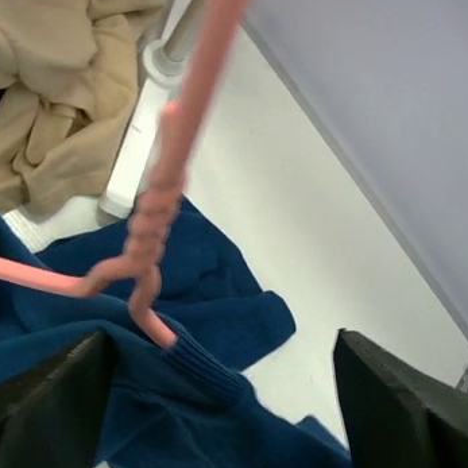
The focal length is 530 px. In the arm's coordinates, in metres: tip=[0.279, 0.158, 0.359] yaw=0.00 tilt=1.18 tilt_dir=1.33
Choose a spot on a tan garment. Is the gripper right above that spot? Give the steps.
Tan garment: at (24, 37)
Spot straight below the gripper: (18, 384)
Gap right in the picture ≈ -0.037 m
Gap up in the picture ≈ 0.242 m
Picture right, in the arm's axes = (cos(yaw), sin(yaw)) = (cos(0.00), sin(0.00)) = (1.000, 0.000)
Picture up, in the arm's axes = (-sin(yaw), cos(yaw)) = (0.000, 1.000)
Move = gap right × picture right + gap up × picture up = -0.037 × (1.000, 0.000) + 0.242 × (0.000, 1.000) = (-0.037, 0.242) m
Target = tip + move = (0.279, 0.158) + (-0.037, 0.242) = (0.242, 0.400) m
Length of the move = √((-0.037)² + 0.242²) = 0.245 m
Lined up (within 0.02 m)? 0.245 ≥ 0.02, so no
